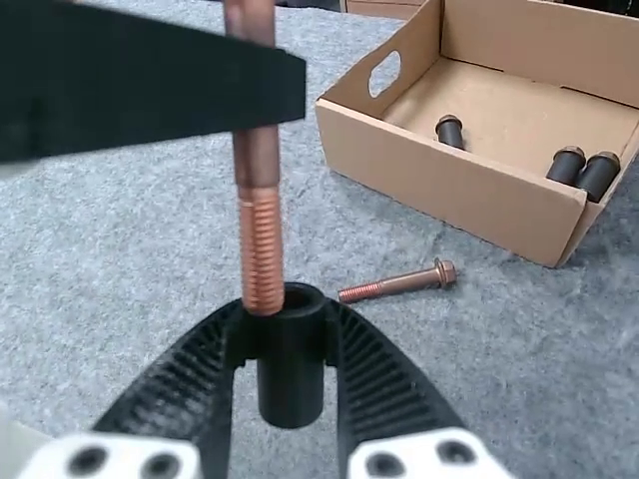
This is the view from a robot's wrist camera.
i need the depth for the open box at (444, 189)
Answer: 27.3cm.
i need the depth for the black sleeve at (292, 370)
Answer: 12.2cm.
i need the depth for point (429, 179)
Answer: 27.7cm.
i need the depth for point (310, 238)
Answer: 31.5cm.
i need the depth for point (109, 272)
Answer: 32.8cm.
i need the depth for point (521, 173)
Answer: 23.5cm.
